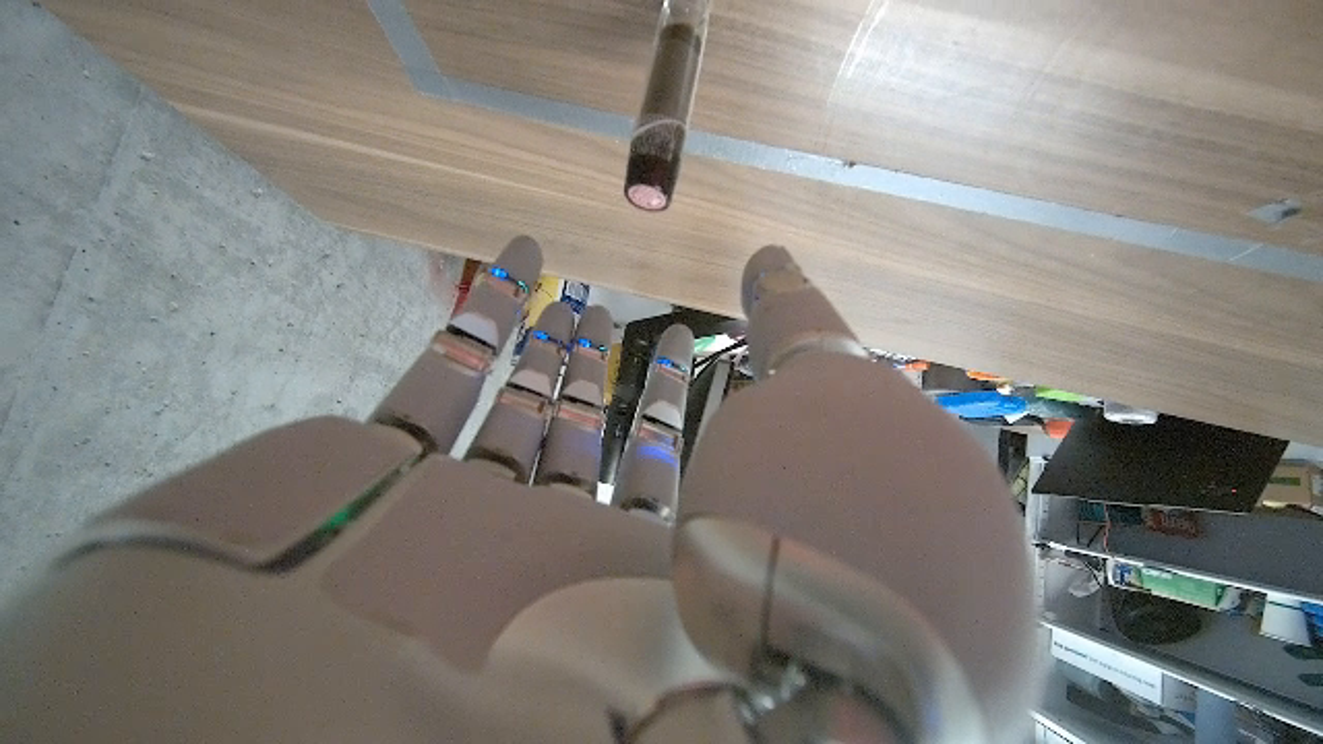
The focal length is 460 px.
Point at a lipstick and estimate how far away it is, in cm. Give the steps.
Location: (666, 104)
Edge pixels: (643, 98), (691, 108)
Apparent size = sqrt((691 - 643)^2 + (108 - 98)^2) = 49 px
Real size ≈ 1.7 cm
Distance = focal length * real size / apparent size = 460 * 1.7 / 49 = 16.0 cm
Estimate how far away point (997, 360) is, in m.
0.452
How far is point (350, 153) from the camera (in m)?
0.340
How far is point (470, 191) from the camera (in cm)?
35.2
